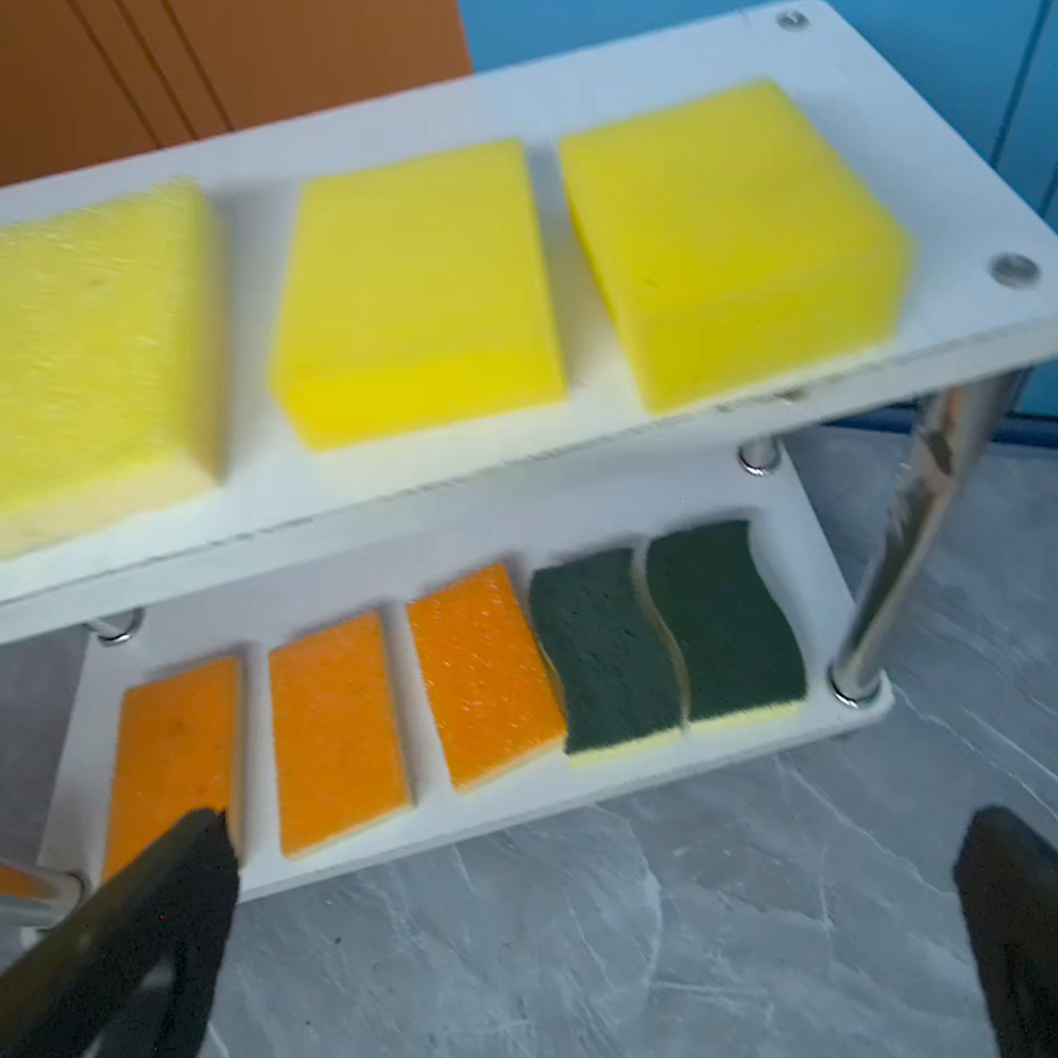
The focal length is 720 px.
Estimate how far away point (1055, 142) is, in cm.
41.8
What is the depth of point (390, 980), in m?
0.421
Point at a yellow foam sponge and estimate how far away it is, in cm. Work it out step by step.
Location: (747, 251)
Edges: (597, 279), (869, 191)
Size in the image = sqrt((869 - 597)**2 + (279 - 191)**2) = 286 px
True size ~ 7.1 cm
Depth = focal length * true size / size in the image = 720 * 7.1 / 286 = 17.9 cm
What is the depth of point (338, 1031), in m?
0.410
